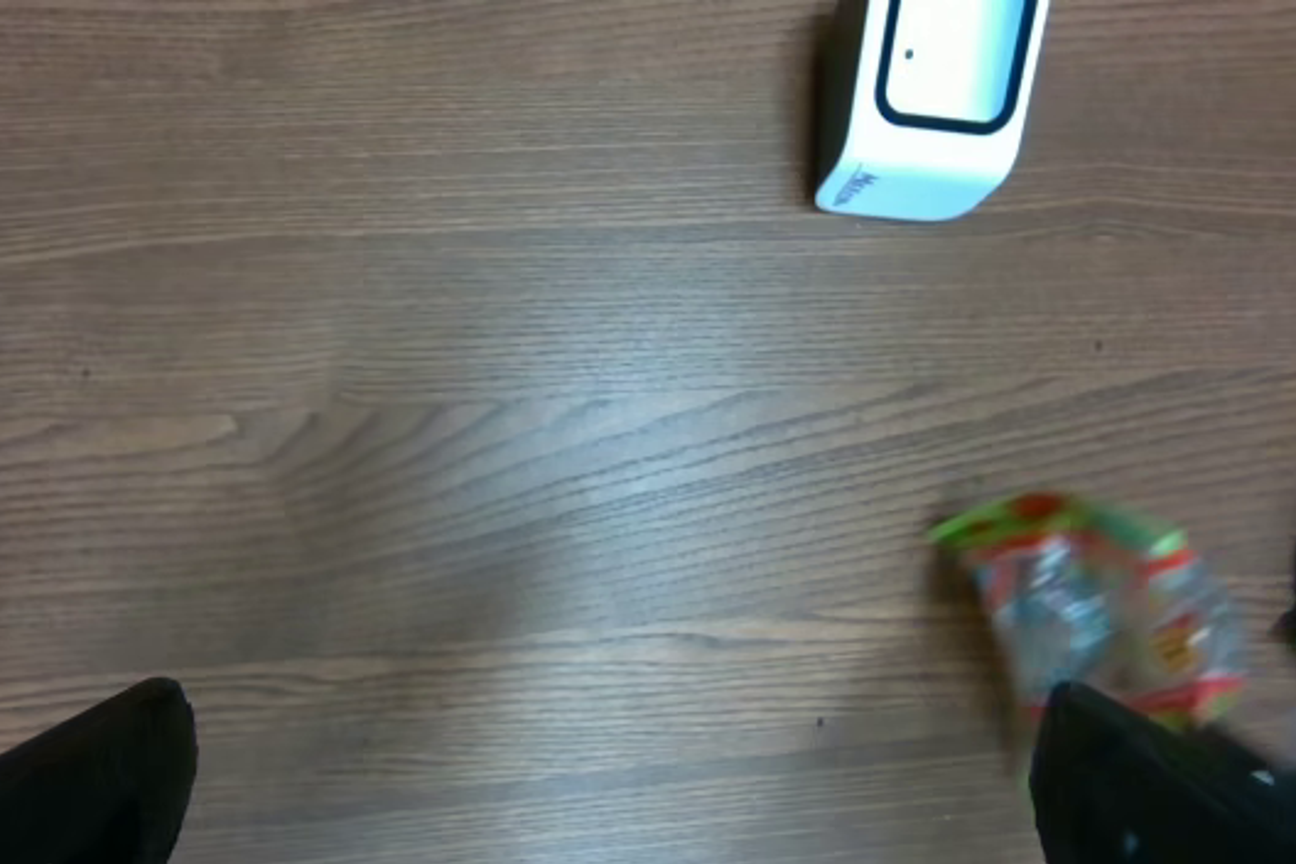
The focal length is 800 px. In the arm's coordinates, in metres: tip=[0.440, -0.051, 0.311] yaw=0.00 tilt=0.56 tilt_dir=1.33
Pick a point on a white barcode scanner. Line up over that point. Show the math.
White barcode scanner: pixel (929, 65)
Going straight down, the gripper lands at: (509, 559)
Error right in the image ~ 0.190 m
Error up in the image ~ 0.238 m
Image right, in the arm's axes = (cos(yaw), sin(yaw)) = (cos(0.00), sin(0.00)) = (1.000, 0.000)
Image up, in the arm's axes = (-sin(yaw), cos(yaw)) = (0.000, 1.000)
Move = error right * image right + error up * image up = 0.190 * (1.000, 0.000) + 0.238 * (0.000, 1.000) = (0.190, 0.238) m
New position = tip + move = (0.440, -0.051) + (0.190, 0.238) = (0.630, 0.187) m
Distance to move = sqrt(0.190**2 + 0.238**2) = 0.305 m
Already lined up (within 0.02 m)? 0.305 >= 0.02, so no
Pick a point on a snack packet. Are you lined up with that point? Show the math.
Snack packet: pixel (1103, 600)
Going straight down, the gripper lands at: (509, 559)
Error right in the image ~ 0.260 m
Error up in the image ~ -0.012 m
Image right, in the arm's axes = (cos(yaw), sin(yaw)) = (cos(0.00), sin(0.00)) = (1.000, 0.000)
Image up, in the arm's axes = (-sin(yaw), cos(yaw)) = (0.000, 1.000)
Move = error right * image right + error up * image up = 0.260 * (1.000, 0.000) + (-0.012) * (0.000, 1.000) = (0.260, -0.012) m
New position = tip + move = (0.440, -0.051) + (0.260, -0.012) = (0.700, -0.063) m
Distance to move = sqrt(0.260**2 + (-0.012)**2) = 0.260 m
Lined up (within 0.02 m)? 0.260 >= 0.02, so no
